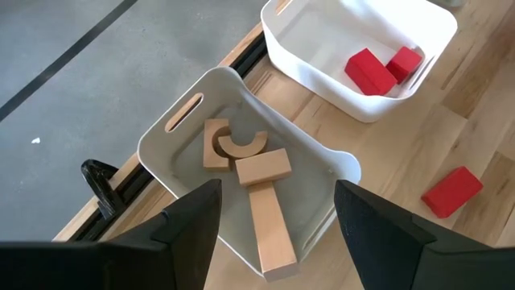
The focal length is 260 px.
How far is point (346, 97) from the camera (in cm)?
31.7
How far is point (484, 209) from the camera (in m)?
0.303
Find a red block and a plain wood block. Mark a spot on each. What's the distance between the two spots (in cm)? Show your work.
Red block: at (460, 185), depth ≈ 29.9 cm
Plain wood block: at (265, 167), depth ≈ 30.4 cm
Difference in the image plane ≈ 22.7 cm
Depth difference = 30.4 - 29.9 = 0.5 cm
Distance = √(difference in the image plane² + depth difference²) = √(22.7² + 0.5²) = 22.7 cm
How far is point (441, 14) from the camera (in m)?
0.298
